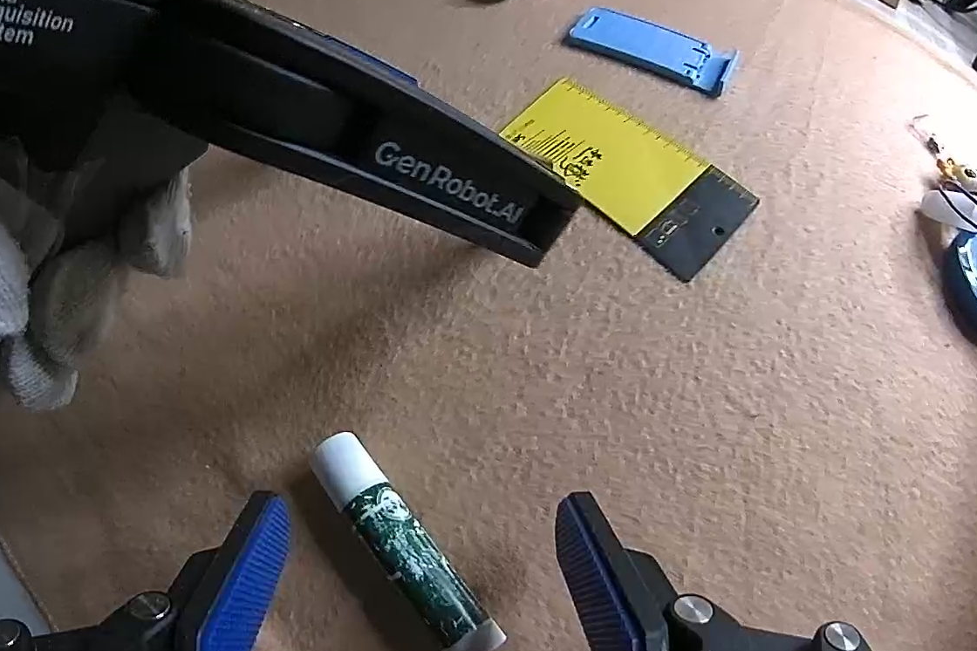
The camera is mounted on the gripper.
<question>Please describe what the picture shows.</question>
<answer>The picture shows a gripper's two blue-padded jaws near a green and white tube on a tan textured surface, with a gloved hand, a black device marked GenRobot.AI, a yellow and black card, and a blue plastic item also in view.</answer>
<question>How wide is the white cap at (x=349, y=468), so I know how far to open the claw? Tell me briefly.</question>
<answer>Probably around 0.015 meters.</answer>
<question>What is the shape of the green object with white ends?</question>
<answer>It is a slender cylinder.</answer>
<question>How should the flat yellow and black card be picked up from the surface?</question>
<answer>Grip it gently by its edges.</answer>
